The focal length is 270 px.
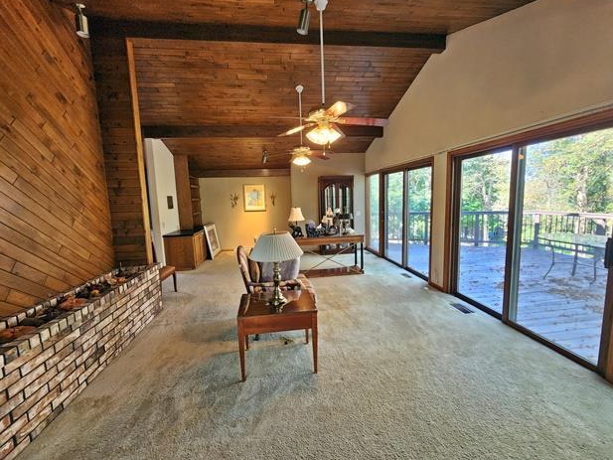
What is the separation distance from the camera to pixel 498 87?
296 centimetres

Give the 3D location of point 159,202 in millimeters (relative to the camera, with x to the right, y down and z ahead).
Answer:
(-3023, -570, 5691)

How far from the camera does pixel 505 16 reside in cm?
287

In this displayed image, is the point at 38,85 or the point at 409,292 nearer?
the point at 38,85

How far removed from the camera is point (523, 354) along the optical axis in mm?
2515

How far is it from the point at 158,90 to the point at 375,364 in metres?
5.24

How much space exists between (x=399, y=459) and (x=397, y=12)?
4.39 metres

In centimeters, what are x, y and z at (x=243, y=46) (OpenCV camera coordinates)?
(-88, -258, 388)

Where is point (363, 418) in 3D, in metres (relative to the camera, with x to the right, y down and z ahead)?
(0.38, 1.28, 1.85)

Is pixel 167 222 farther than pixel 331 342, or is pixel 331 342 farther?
pixel 167 222

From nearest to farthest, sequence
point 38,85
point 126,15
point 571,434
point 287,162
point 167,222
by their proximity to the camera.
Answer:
point 571,434, point 38,85, point 126,15, point 167,222, point 287,162

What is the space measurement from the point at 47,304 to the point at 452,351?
146 inches

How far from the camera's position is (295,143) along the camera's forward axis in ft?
22.2

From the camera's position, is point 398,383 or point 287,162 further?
point 287,162

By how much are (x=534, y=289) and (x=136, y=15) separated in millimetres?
5480

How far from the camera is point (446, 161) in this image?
3.92 metres

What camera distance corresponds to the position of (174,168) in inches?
269

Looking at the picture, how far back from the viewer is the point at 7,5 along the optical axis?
2291 millimetres

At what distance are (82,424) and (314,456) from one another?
1.61m

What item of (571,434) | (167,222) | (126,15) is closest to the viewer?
(571,434)

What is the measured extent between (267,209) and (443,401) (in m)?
7.02

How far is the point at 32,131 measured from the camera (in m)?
2.46

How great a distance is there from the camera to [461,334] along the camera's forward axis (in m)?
2.90
